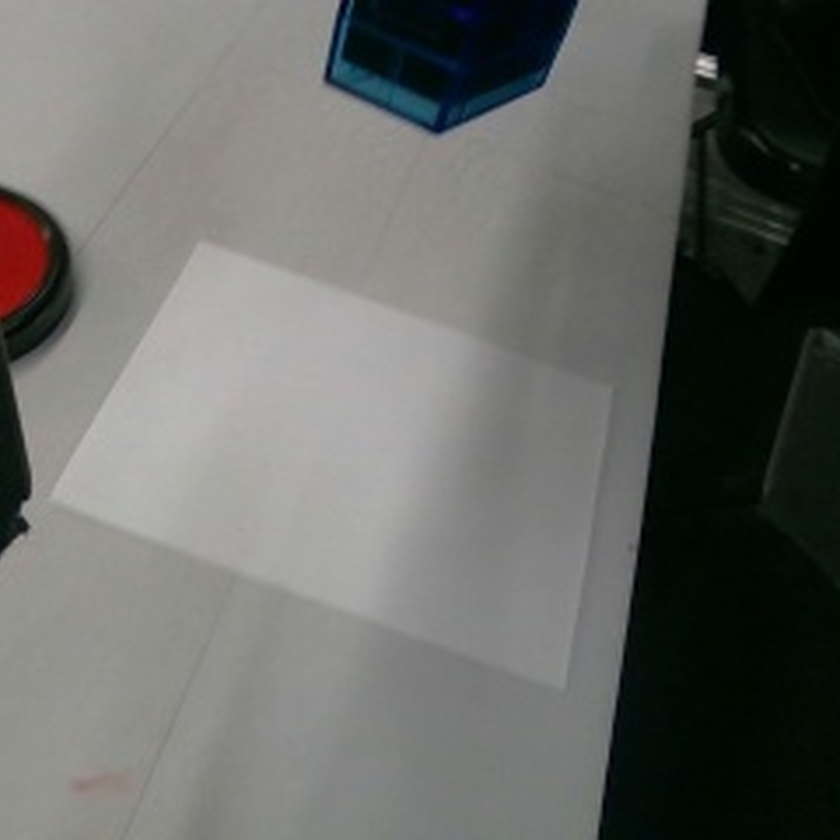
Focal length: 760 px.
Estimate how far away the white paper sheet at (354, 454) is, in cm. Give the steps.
Real size: about 15.0 cm
Opposite edges: (124, 371), (587, 539)
Size in the image = sqrt((587 - 124)^2 + (539 - 371)^2) = 493 px
Depth = focal length * real size / size in the image = 760 * 15.0 / 493 = 23.1 cm
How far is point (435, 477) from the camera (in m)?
0.231
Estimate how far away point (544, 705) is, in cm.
20.2
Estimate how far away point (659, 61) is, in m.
0.363
